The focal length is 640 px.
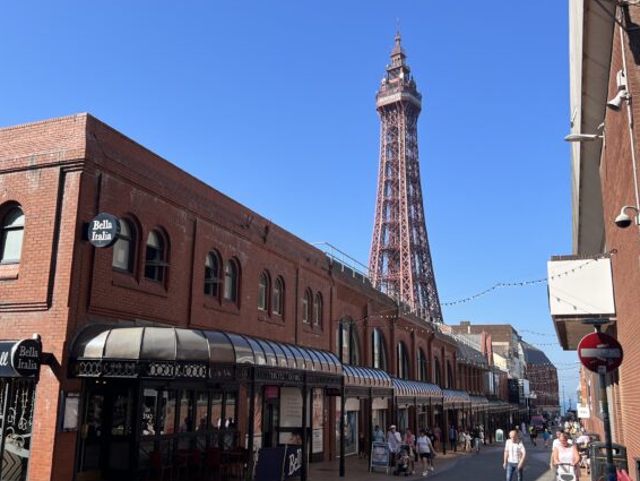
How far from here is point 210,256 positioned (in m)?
19.2

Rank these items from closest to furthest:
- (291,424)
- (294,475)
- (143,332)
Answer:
(143,332) < (294,475) < (291,424)

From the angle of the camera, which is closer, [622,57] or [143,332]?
[622,57]

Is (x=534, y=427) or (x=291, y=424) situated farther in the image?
(x=534, y=427)

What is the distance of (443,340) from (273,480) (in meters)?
32.4

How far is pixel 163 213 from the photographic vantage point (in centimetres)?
1663

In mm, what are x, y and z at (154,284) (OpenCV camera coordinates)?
(-4261, 1134, 16129)

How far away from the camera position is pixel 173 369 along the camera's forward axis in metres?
13.4

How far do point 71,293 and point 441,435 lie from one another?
29.8 meters

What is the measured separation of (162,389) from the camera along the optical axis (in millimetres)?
15636

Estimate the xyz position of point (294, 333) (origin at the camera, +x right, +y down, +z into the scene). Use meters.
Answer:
(-0.99, 3.56, 24.43)

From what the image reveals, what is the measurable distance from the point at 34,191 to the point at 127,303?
3353mm

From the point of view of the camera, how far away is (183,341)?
44.6 ft

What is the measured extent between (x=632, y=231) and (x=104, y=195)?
35.3ft

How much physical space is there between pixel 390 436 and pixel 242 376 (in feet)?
25.0

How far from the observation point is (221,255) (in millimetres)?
19489

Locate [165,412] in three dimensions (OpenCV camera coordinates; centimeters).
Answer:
(-387, 431, 1575)

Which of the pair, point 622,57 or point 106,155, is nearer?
point 622,57

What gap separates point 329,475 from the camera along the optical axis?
62.8ft

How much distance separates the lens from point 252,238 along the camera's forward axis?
70.7 ft

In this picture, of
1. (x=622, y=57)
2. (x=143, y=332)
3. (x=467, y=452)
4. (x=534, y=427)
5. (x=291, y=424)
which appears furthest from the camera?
(x=534, y=427)

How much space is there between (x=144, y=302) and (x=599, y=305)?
10.3 meters

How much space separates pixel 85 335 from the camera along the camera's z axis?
13.3 meters
